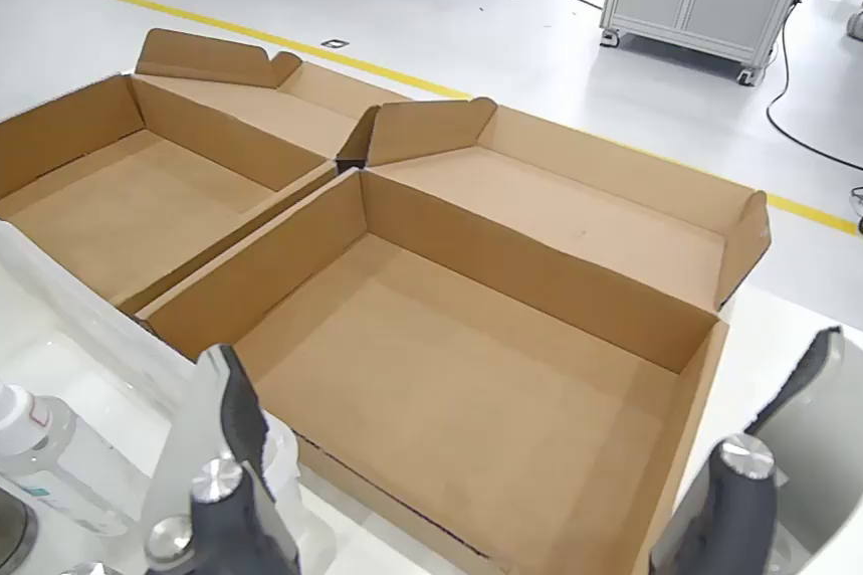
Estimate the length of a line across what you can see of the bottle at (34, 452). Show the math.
Actual span ≈ 4.1 cm
Opposite edges: (15, 481), (66, 405)
Apparent span = √((66 − 15)² + (481 − 405)²) = 92 px
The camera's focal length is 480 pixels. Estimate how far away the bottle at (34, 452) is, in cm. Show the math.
Distance from the camera = focal length × actual span ÷ apparent span = 480 × 4.1 ÷ 92 = 21.4 cm
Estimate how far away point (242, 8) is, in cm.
263.1
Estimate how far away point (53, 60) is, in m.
2.028
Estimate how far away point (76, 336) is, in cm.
35.6
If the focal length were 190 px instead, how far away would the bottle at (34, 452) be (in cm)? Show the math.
Distance from the camera = focal length × actual span ÷ apparent span = 190 × 4.1 ÷ 92 = 8.5 cm
